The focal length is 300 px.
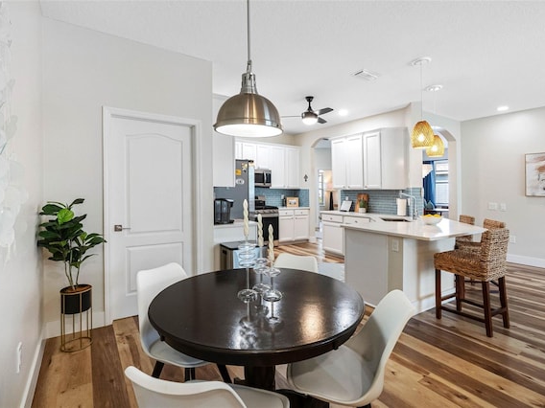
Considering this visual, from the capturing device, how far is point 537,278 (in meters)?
4.50

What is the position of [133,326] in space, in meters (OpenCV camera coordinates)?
(-1.34, 1.19, 2.88)

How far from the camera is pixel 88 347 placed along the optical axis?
2493 millimetres

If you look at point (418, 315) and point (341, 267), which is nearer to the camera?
point (418, 315)

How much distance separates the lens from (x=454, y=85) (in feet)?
13.6

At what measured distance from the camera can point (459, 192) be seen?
6.02 metres

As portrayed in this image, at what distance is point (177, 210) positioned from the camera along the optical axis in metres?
3.34

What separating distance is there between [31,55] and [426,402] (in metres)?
3.57

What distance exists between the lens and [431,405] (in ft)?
6.02

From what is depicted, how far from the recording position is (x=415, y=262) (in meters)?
3.21

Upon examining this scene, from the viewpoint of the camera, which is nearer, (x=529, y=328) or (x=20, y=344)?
(x=20, y=344)

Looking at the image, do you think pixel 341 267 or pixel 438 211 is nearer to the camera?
pixel 341 267

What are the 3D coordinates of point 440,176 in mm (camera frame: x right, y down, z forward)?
(5282, -858, 9354)

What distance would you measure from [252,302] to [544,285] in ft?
15.4

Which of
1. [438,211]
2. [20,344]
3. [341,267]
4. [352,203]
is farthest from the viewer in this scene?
[438,211]

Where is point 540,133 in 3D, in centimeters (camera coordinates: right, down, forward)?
(460, -121, 512)

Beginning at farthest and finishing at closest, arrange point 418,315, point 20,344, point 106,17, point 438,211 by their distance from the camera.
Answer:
point 438,211 → point 418,315 → point 106,17 → point 20,344

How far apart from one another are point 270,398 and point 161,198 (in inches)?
97.5

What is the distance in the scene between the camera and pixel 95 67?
2.82m

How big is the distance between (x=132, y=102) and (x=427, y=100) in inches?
171

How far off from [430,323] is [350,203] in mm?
3621

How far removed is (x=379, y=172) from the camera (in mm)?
5417

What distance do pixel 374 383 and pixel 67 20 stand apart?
3588 millimetres
